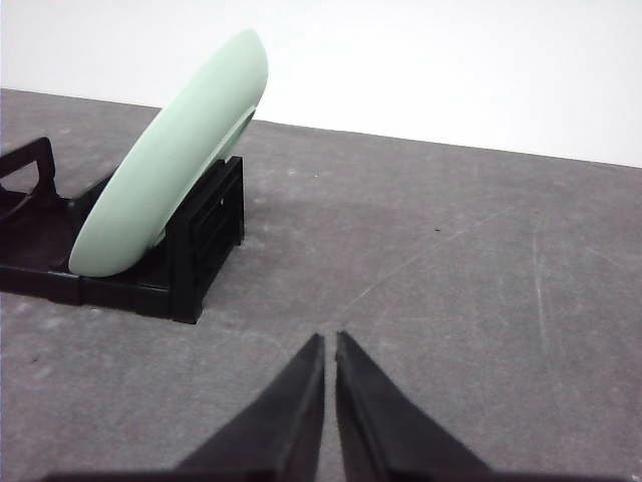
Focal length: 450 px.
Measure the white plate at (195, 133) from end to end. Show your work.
Real span: about 17.5 cm
Edge pixels: (80, 274), (262, 48)
Span in pixels = sqrt((262 - 80)^2 + (274 - 48)^2) = 290 px
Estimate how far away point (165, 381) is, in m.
0.268
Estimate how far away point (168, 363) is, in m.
0.280
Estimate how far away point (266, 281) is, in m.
0.360
